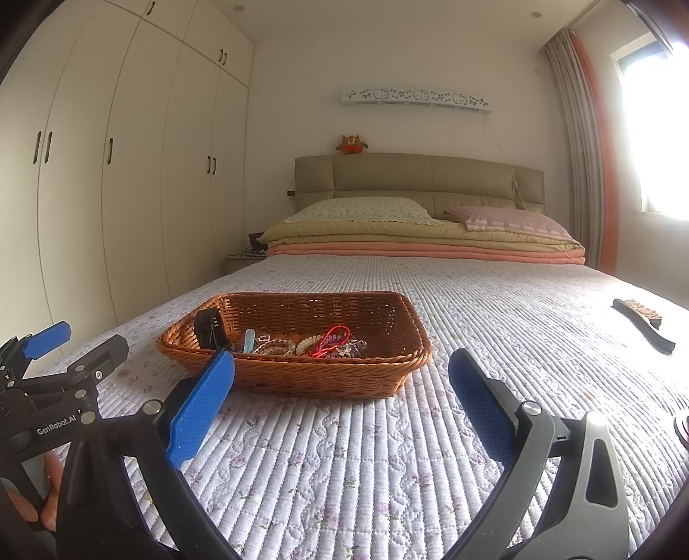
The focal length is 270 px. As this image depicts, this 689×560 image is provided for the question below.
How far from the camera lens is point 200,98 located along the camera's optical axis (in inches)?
49.95

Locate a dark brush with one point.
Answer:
[644,319]

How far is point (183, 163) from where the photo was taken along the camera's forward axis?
128.8 centimetres

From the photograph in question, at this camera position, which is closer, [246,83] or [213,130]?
[213,130]

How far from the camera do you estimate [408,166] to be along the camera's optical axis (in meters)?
1.65

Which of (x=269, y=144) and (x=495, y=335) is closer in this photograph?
(x=495, y=335)

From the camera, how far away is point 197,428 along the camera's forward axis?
0.231 ft

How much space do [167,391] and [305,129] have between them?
2.08 metres

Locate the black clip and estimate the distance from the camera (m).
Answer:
(209, 330), 0.270 m

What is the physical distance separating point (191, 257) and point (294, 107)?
55.98 inches

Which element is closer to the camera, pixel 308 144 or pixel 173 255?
pixel 173 255

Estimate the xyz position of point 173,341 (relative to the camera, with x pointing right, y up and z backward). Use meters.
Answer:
(-0.196, -0.070, -0.257)

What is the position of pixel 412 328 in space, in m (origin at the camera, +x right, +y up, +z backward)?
(0.072, -0.050, -0.270)

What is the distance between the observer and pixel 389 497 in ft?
0.45

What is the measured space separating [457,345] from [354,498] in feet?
0.91

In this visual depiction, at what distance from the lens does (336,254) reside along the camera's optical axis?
122.1cm

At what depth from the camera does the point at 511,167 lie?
154.8 centimetres

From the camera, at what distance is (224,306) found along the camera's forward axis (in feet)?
1.27

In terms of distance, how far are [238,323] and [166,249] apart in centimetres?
121.7
